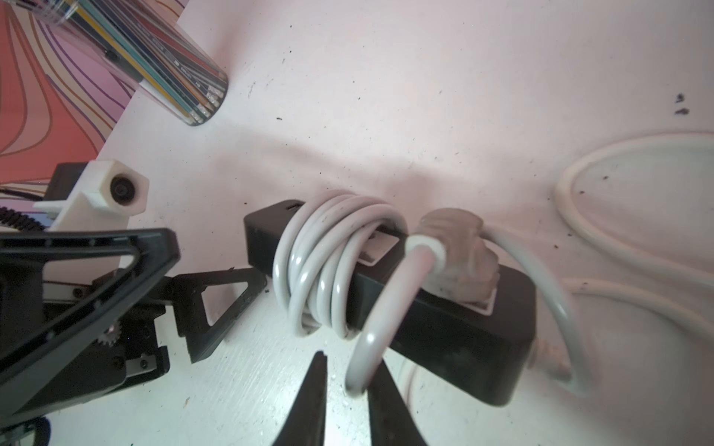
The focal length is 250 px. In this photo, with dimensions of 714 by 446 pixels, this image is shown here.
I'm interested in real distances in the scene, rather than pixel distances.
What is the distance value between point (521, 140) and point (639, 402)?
0.452ft

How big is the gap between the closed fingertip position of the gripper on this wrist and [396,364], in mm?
80

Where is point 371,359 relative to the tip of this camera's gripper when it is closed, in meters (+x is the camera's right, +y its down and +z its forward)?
(0.007, -0.015, -0.026)

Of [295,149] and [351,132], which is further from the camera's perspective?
[295,149]

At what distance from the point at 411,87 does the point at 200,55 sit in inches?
10.33

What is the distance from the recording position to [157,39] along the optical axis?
0.853 ft

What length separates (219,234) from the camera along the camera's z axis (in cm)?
25.7

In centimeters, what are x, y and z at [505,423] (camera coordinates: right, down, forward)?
(8.4, 9.8, 13.1)

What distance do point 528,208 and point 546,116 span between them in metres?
0.060

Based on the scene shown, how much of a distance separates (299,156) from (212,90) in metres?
0.170

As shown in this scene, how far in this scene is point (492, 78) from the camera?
0.183 meters

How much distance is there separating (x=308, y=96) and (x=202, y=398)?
277 millimetres

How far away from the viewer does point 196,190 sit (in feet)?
0.966

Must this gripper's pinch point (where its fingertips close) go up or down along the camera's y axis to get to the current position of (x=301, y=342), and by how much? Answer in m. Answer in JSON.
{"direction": "down", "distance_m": 0.034}

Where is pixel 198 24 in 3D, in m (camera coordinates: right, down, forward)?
(-0.246, -0.311, 0.419)

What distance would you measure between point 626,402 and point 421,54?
0.244 m

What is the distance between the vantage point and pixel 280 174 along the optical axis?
24.3 cm

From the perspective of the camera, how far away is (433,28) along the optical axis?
0.217 meters

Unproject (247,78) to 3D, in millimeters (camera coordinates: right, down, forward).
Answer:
(-123, -169, 314)

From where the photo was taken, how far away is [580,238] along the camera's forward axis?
139 millimetres

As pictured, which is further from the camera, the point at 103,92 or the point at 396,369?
the point at 103,92

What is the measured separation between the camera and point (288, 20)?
31.1 cm

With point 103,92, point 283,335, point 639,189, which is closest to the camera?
point 639,189

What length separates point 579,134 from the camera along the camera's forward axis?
152mm

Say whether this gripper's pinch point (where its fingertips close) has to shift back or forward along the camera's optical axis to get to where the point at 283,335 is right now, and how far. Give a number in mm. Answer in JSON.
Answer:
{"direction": "forward", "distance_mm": 102}

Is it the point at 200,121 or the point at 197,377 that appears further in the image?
the point at 200,121

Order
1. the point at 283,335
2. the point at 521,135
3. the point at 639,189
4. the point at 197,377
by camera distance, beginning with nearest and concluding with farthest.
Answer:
the point at 639,189 → the point at 521,135 → the point at 283,335 → the point at 197,377
